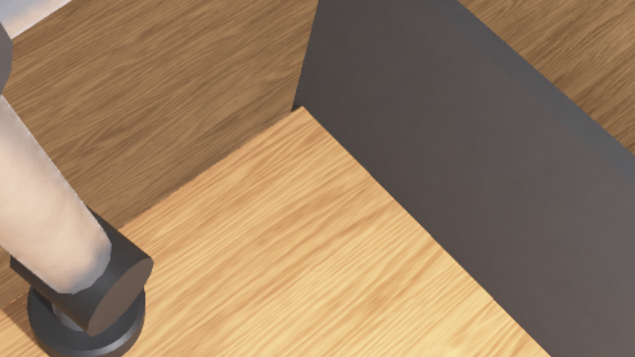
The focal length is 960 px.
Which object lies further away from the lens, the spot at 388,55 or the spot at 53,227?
The spot at 388,55
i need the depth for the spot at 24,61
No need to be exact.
199 centimeters
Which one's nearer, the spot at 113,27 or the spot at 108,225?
The spot at 108,225
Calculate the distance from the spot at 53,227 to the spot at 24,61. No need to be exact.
154 centimeters
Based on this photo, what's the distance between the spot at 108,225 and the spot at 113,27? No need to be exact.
143 centimeters
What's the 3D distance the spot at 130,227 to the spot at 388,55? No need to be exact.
27 centimeters
